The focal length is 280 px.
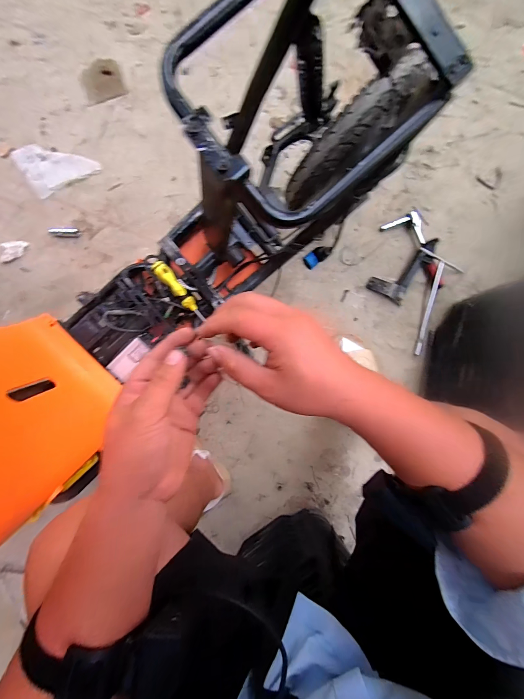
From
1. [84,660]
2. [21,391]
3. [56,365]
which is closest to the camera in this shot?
[84,660]

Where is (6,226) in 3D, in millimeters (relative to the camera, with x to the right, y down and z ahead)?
(-822, -397, 913)

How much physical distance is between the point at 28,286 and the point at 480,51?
177.2cm

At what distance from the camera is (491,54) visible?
1025mm

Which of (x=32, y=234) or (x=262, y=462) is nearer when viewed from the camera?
(x=262, y=462)

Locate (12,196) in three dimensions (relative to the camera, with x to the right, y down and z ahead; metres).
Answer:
(-0.816, -0.501, 0.928)

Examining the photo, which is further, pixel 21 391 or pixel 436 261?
pixel 436 261

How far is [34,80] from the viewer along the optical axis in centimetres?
99.3

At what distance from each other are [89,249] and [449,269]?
1150 mm

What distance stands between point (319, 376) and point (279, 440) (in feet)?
2.13

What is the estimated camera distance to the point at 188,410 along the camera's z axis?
0.914 ft

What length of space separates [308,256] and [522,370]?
0.64 metres

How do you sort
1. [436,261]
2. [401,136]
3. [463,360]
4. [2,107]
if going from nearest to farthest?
[401,136], [463,360], [436,261], [2,107]

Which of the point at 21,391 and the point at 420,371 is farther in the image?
the point at 420,371

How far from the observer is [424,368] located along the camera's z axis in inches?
33.44

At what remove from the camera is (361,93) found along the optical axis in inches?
20.19

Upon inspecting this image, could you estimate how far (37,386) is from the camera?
0.50 meters

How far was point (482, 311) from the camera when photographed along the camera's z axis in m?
0.73

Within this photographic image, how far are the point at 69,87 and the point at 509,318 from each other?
1553 mm

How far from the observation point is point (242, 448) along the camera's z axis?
32.15 inches

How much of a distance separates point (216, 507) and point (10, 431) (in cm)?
55.6

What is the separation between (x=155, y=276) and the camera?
2.069 ft

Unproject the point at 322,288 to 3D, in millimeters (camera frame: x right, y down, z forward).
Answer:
(187, -187, 875)
